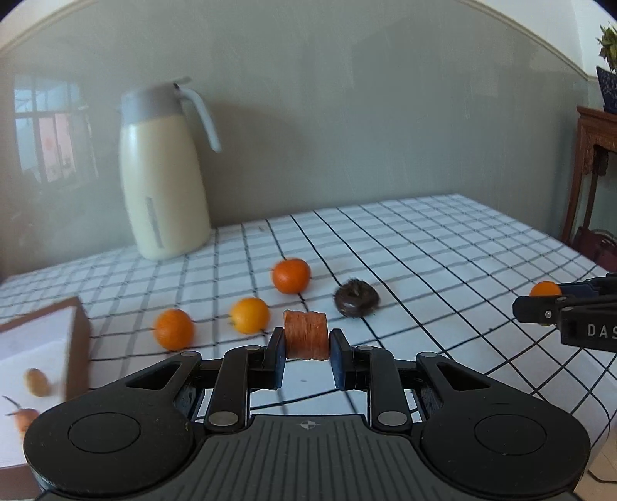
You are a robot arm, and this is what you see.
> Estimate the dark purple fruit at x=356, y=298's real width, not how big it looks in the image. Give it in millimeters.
41 millimeters.
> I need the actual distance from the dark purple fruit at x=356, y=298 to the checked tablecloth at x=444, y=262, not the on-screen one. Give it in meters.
0.170 meters.
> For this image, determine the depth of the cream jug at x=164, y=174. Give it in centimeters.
36.4 centimeters.
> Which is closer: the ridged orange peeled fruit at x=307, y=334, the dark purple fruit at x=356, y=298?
The ridged orange peeled fruit.
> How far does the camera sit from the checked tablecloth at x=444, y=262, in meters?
0.363 meters.
